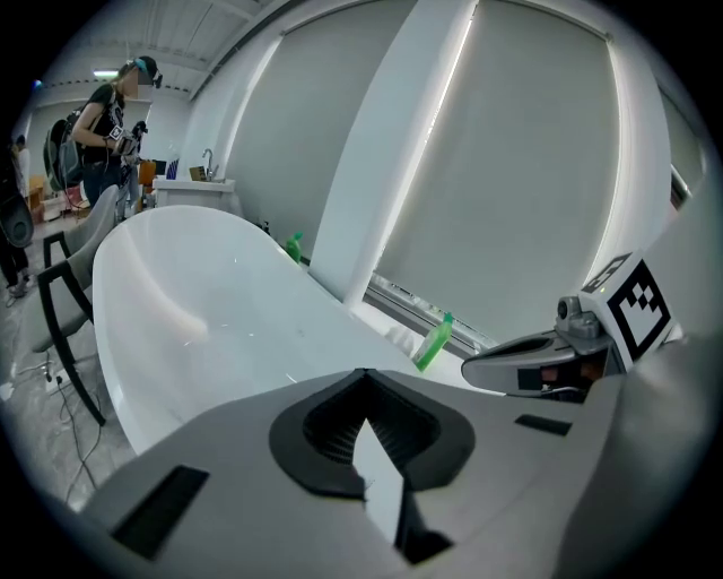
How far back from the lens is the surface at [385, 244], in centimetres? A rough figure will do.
~68 centimetres
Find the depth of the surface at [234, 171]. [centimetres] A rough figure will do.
~107 centimetres
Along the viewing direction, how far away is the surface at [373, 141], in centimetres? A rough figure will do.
~45 centimetres
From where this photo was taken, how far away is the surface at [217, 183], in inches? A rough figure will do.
~29 inches
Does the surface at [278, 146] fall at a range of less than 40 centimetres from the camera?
no
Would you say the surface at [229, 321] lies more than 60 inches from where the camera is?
no
